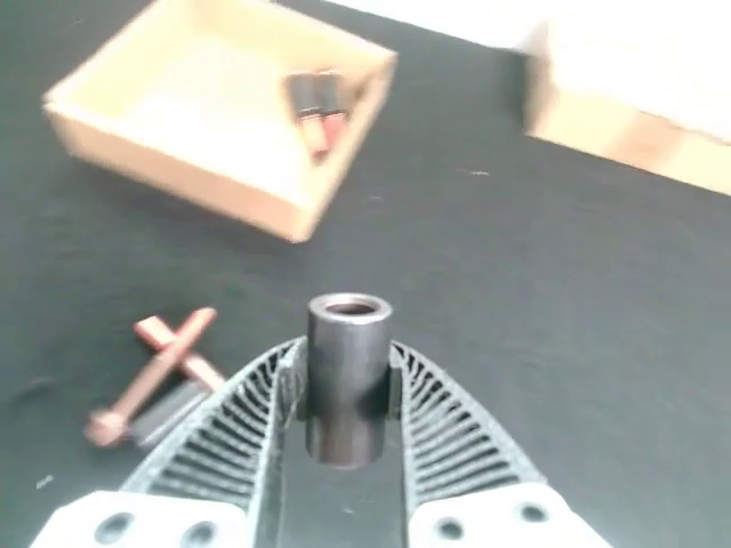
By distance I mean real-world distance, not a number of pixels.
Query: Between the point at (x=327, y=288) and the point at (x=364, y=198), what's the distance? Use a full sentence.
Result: Going straight from the point at (x=327, y=288) to the point at (x=364, y=198) covers 7.8 cm.
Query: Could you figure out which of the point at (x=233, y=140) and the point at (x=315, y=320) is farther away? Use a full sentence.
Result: Of the point at (x=233, y=140) and the point at (x=315, y=320), the camera is farther from the point at (x=233, y=140).
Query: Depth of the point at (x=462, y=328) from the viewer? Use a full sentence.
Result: The picture puts the point at (x=462, y=328) at a depth of 31.4 cm.
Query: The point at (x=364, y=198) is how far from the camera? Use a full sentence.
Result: The range from the camera to the point at (x=364, y=198) is 35.9 cm.
